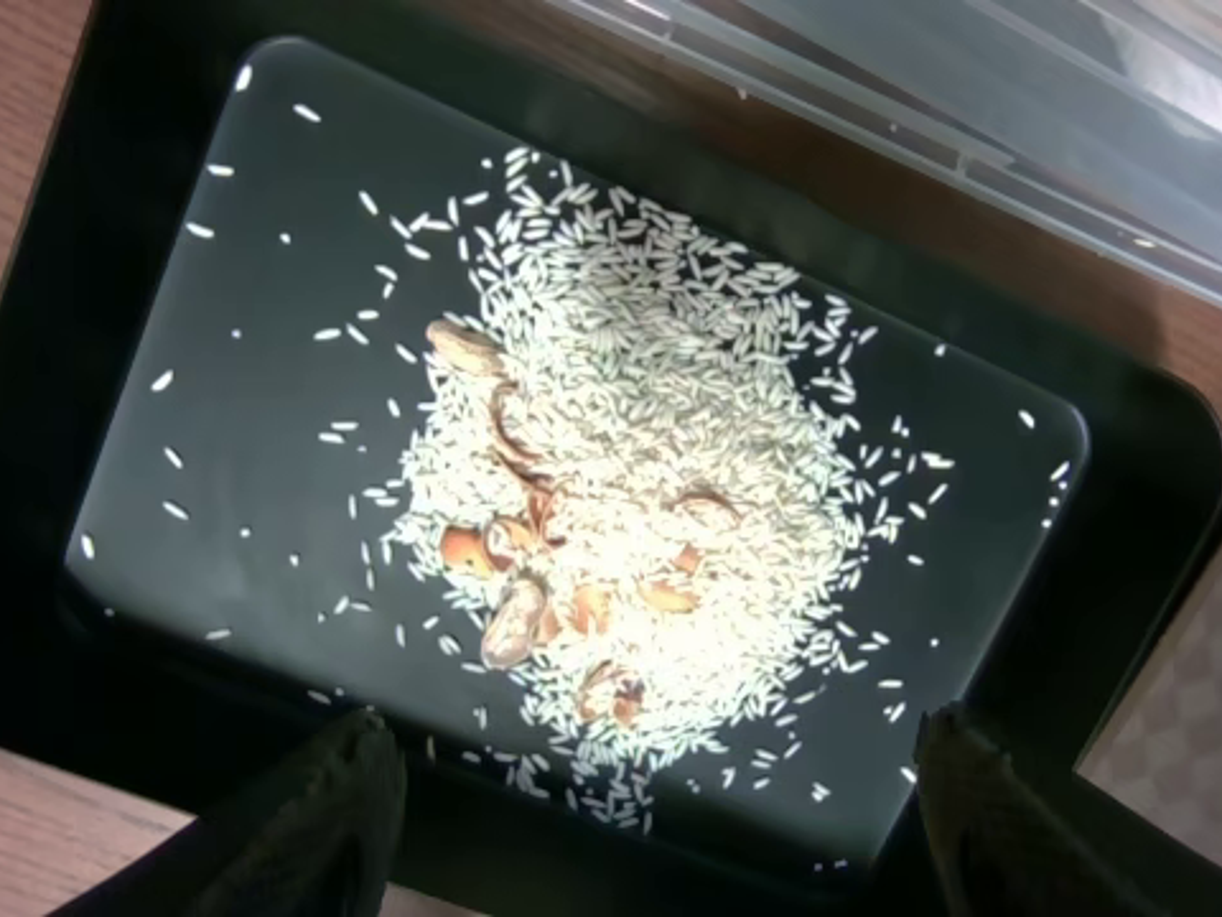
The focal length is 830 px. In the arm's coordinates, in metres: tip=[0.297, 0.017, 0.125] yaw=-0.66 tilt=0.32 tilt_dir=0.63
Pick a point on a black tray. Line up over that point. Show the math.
Black tray: pixel (161, 717)
Spot straight below the gripper: (603, 516)
Error right in the picture ~ -0.115 m
Error up in the picture ~ -0.050 m
Picture right, in the arm's axes = (cos(yaw), sin(yaw)) = (cos(-0.66), sin(-0.66)) = (0.790, -0.613)
Picture up, in the arm's axes = (-sin(yaw), cos(yaw)) = (0.613, 0.790)
Move = error right * picture right + error up * picture up = -0.115 * (0.790, -0.613) + (-0.050) * (0.613, 0.790) = (-0.122, 0.031) m
New position = tip + move = (0.297, 0.017) + (-0.122, 0.031) = (0.175, 0.048) m
Length of the move = sqrt((-0.122)**2 + 0.031**2) = 0.126 m
Already lined up (within 0.02 m)? 0.126 >= 0.02, so no
